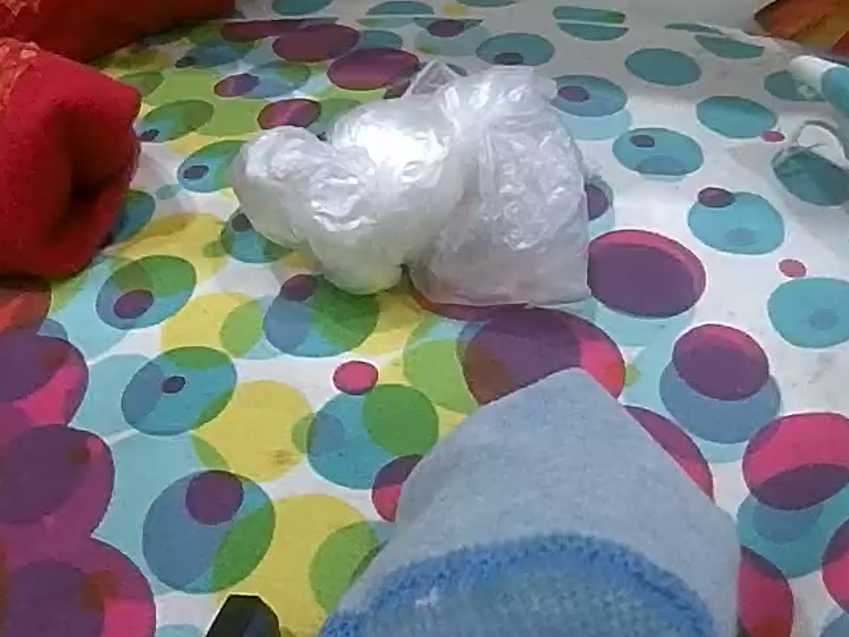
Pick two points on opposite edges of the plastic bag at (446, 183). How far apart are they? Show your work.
Actual size ≈ 6.9 cm
Edge pixels: (233, 183), (583, 183)
Size in pixels = 583 − 233 = 350 px
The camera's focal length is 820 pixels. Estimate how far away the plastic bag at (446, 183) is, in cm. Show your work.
Distance = focal length × actual size ÷ size in pixels = 820 × 6.9 ÷ 350 = 16.2 cm
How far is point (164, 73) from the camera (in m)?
0.245
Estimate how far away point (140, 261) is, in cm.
18.6
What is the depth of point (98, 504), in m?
0.143
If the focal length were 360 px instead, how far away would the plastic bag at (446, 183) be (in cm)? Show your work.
Distance = focal length × actual size ÷ size in pixels = 360 × 6.9 ÷ 350 = 7.1 cm
